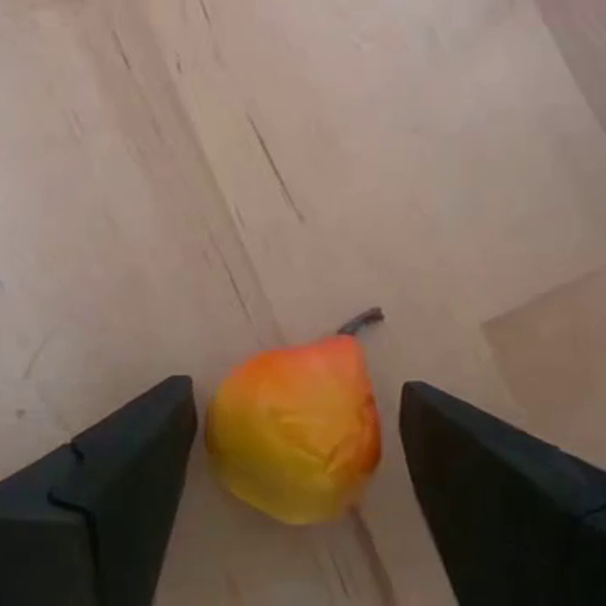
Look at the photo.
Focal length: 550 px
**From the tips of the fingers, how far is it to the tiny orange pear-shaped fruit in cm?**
2.3 centimetres

